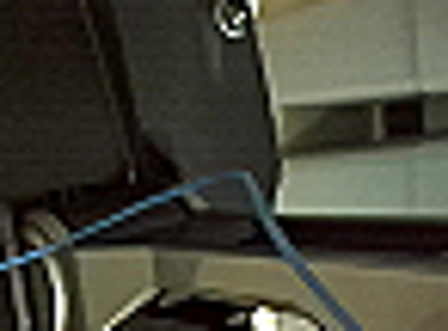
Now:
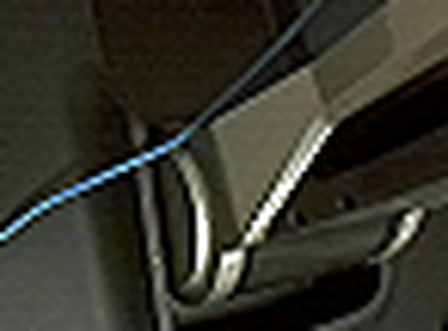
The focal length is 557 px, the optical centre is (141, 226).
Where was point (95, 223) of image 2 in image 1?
out of view
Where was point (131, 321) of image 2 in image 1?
out of view
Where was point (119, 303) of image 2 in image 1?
out of view
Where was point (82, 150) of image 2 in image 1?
out of view
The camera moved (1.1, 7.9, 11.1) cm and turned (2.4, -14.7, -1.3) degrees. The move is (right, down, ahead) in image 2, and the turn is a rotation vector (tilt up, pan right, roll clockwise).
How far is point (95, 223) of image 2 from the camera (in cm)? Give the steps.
Match in image 1: out of view, so can't triangulate
Depth by eye: about 39.0 cm
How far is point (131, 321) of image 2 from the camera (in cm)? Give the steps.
Match in image 1: out of view, so can't triangulate
Depth by eye: about 39.3 cm
